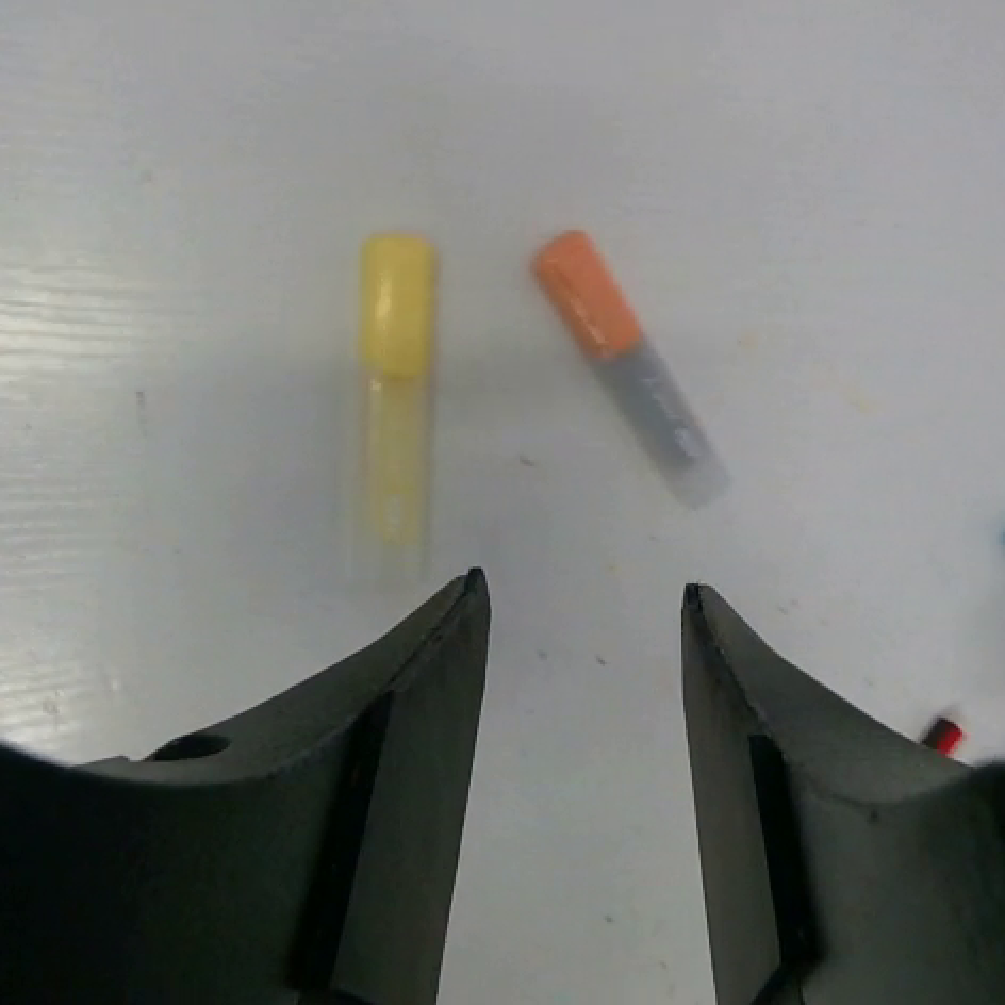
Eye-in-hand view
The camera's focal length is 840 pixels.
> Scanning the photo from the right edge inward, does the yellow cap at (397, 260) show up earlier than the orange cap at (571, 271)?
no
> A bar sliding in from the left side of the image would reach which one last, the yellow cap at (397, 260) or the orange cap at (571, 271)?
the orange cap
